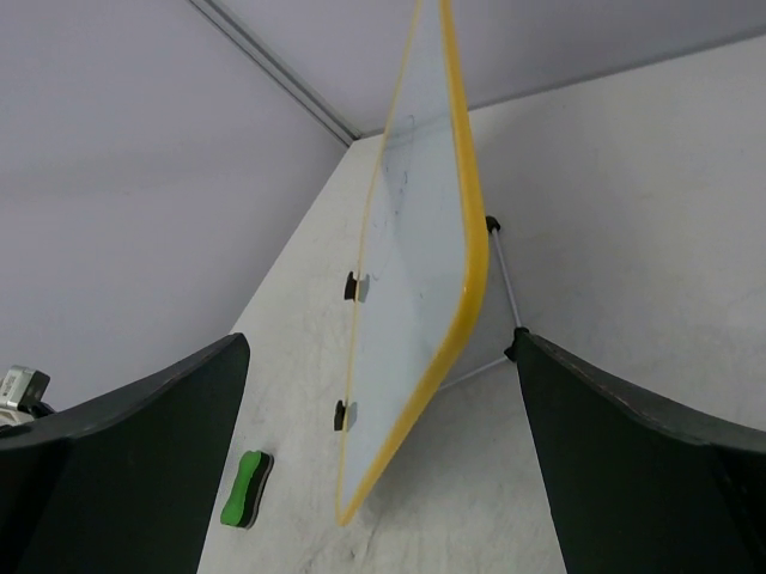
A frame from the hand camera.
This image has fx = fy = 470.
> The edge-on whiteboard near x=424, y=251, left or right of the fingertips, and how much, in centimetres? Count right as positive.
+1.8
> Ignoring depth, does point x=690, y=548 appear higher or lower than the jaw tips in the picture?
lower
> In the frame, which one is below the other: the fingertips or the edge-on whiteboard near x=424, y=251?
the fingertips
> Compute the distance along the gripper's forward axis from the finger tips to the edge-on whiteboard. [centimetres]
5.9
